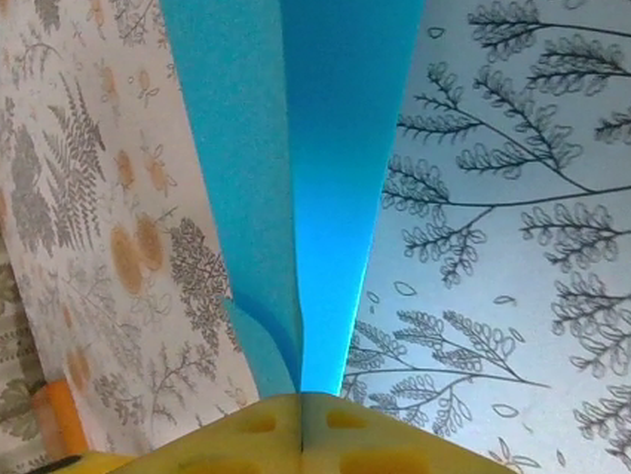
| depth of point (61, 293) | 0.456 metres. |
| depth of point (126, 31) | 0.247 metres. |
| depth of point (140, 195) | 0.279 metres. |
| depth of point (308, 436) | 0.077 metres. |
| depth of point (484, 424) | 0.144 metres. |
